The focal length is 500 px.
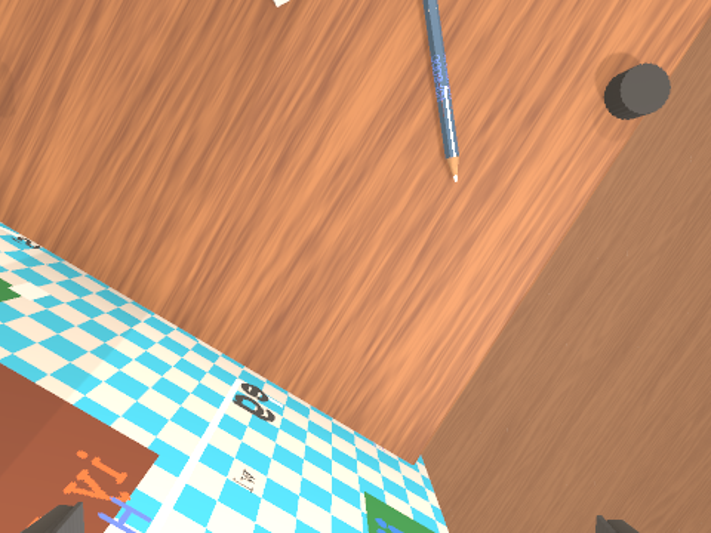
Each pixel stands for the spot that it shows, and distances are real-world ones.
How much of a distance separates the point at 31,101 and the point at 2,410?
8.46 inches

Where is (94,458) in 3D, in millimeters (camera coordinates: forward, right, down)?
(164, -88, 65)

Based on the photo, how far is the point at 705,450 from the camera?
134.4 centimetres

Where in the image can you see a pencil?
(442, 85)

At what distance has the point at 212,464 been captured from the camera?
0.659 ft

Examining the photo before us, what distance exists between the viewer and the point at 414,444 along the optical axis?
1.069 ft

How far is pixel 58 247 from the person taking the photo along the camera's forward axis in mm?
303

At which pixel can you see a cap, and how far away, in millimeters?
(637,92), 291 millimeters

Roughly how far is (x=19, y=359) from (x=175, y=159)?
15.2cm

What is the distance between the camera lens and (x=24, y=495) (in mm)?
135

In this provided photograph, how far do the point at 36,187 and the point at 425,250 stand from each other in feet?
0.80

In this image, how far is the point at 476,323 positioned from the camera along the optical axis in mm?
319

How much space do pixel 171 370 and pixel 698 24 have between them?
35.5 centimetres

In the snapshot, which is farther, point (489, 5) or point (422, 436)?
point (422, 436)

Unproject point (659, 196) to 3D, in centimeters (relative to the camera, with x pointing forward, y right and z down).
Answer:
(126.9, 73.3, -17.0)

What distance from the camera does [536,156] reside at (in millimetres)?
310

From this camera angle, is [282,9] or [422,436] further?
[422,436]

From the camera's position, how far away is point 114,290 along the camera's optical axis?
30.5cm
